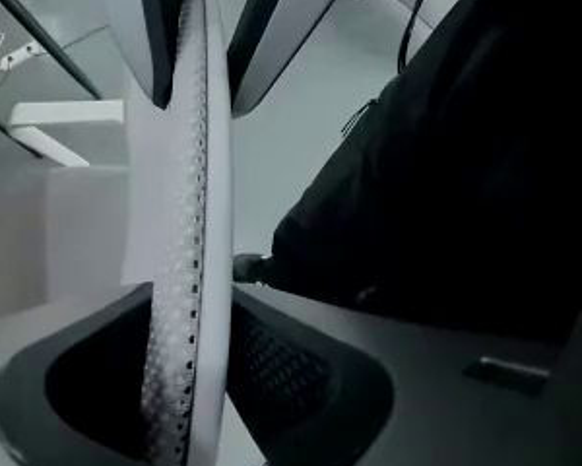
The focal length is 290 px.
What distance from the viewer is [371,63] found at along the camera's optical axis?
4.141 feet

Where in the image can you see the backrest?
[189, 125]

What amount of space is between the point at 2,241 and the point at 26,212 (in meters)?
0.150

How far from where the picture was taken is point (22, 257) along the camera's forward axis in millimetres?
792

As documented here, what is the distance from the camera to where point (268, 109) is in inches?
44.93

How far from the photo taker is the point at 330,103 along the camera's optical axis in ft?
3.898

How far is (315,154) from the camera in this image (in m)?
1.106

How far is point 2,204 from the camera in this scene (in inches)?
31.34

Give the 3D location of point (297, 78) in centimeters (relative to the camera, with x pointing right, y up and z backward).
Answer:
(6.3, 66.4, -120.8)

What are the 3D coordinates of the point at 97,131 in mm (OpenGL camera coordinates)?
(-748, 375, -934)

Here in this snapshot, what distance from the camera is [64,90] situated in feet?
3.090

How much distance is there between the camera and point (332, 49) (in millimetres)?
1286
